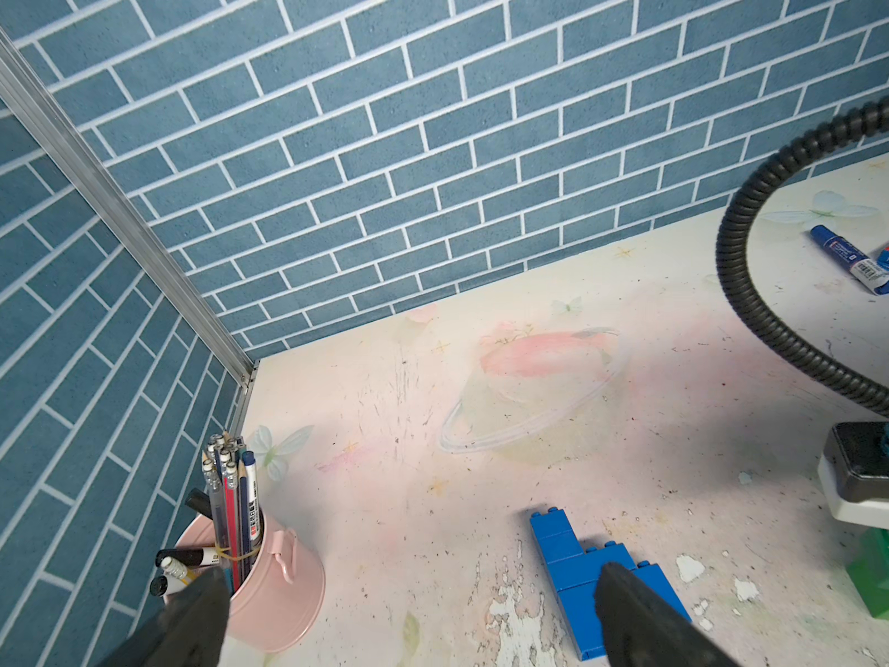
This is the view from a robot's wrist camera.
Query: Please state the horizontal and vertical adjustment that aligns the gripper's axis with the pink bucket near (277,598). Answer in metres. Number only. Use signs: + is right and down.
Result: -0.114, 0.227
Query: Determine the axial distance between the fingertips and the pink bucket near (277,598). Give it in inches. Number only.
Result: 5.3
